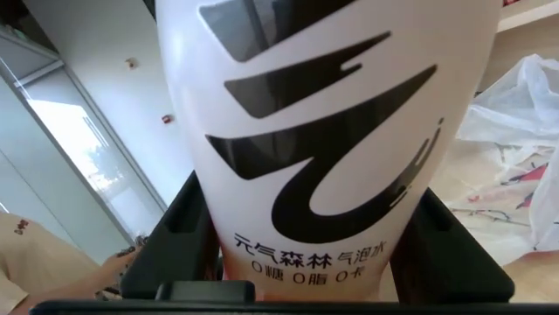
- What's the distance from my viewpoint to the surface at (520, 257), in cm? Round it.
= 28
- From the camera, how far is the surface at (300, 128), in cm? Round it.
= 5
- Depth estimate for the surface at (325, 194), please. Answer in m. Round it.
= 0.06
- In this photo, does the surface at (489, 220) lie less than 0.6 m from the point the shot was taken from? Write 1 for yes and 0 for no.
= 1
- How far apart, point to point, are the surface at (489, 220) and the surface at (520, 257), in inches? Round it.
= 3
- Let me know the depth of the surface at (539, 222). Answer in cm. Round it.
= 28
